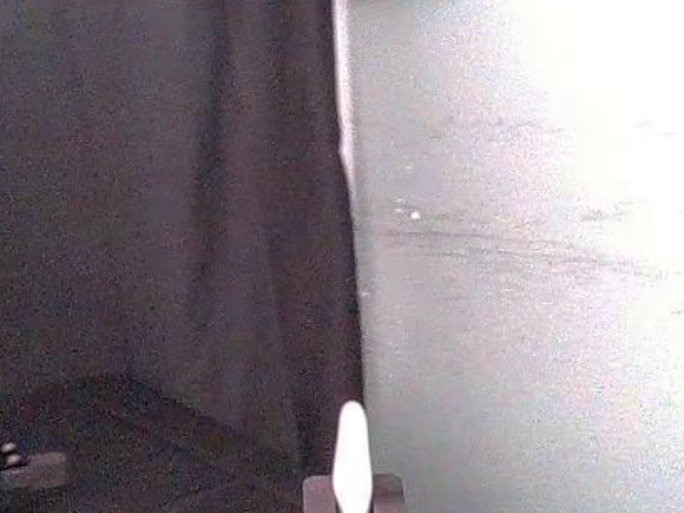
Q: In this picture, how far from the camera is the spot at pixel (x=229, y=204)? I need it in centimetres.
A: approximately 84.2cm
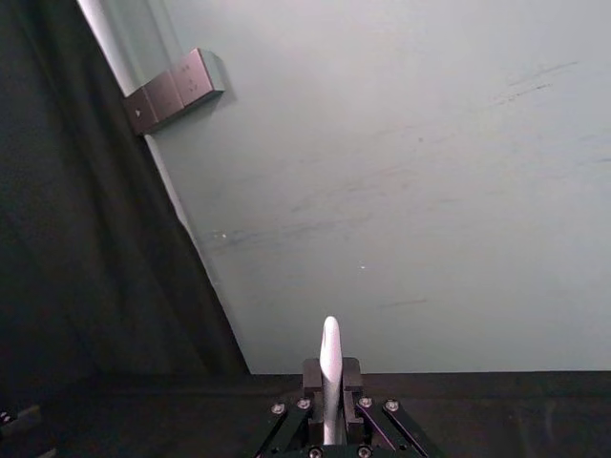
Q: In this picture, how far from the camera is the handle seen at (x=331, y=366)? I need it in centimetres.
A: approximately 14.7cm
